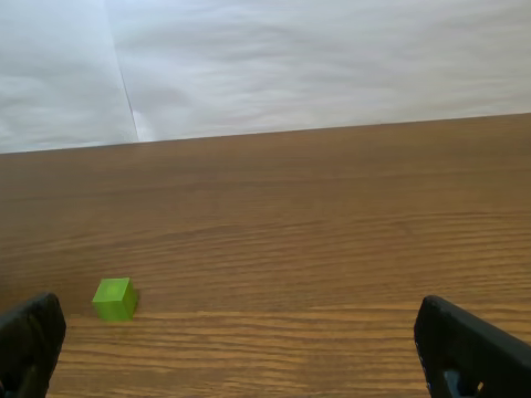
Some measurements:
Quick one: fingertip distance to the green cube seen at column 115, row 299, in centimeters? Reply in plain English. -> Straight-line range from the fingertips to the green cube seen at column 115, row 299: 23.7 centimeters.
